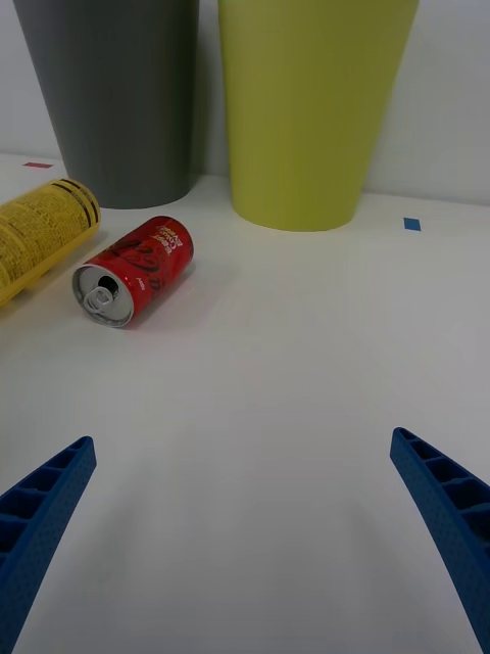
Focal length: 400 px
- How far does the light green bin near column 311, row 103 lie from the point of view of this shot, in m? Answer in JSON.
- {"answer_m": 0.370}
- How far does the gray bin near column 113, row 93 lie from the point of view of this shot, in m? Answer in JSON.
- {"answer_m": 0.407}
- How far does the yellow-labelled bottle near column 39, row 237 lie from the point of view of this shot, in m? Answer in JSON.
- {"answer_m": 0.326}
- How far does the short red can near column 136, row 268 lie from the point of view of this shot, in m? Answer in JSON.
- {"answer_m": 0.293}
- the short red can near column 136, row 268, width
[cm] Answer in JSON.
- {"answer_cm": 5.2}
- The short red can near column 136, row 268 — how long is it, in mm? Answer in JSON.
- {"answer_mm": 110}
